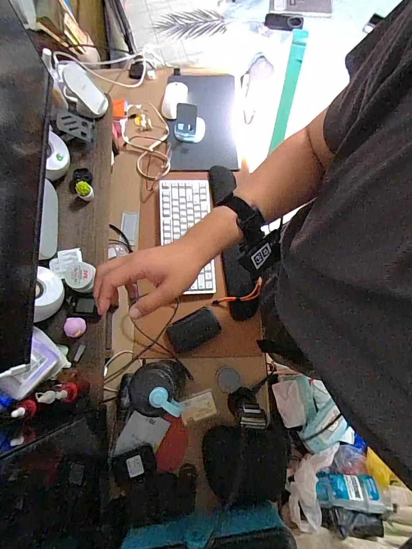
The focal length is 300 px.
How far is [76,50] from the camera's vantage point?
877 mm

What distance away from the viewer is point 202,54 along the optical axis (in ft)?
3.350

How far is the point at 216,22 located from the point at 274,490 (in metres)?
1.490

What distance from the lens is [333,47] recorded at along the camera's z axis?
1.246 metres

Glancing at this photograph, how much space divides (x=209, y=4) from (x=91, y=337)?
4.216 feet

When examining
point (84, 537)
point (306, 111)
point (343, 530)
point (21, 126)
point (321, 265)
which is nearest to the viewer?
point (321, 265)

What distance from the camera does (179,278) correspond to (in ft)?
1.208

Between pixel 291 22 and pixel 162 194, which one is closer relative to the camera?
pixel 162 194

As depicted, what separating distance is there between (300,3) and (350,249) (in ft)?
4.621

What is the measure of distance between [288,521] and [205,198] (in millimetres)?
870

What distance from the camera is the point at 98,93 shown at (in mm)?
755

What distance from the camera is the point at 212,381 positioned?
701mm

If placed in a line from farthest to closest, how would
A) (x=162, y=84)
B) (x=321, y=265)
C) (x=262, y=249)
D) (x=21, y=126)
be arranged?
(x=162, y=84) → (x=21, y=126) → (x=262, y=249) → (x=321, y=265)

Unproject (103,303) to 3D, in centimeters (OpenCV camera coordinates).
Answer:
(-12.4, 3.5, 36.3)

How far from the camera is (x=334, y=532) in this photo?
732 mm

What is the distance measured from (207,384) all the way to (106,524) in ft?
1.029

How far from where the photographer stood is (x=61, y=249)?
681mm

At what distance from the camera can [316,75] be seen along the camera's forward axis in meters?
1.314

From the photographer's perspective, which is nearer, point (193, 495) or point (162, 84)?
point (193, 495)

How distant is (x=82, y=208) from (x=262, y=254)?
489mm

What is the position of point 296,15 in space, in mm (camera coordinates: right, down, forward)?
(360, -1030, 1190)

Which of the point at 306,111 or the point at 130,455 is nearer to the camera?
the point at 130,455

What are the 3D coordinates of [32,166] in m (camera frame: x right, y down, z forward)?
(-0.457, -0.285, 0.789)
